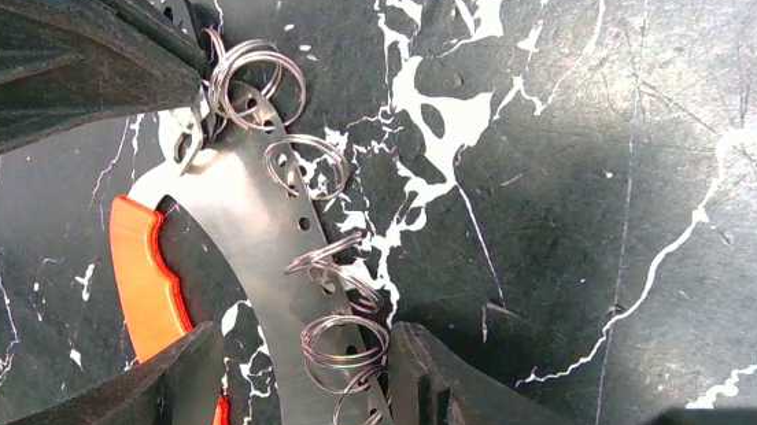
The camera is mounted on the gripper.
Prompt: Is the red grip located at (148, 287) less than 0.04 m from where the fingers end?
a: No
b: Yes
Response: a

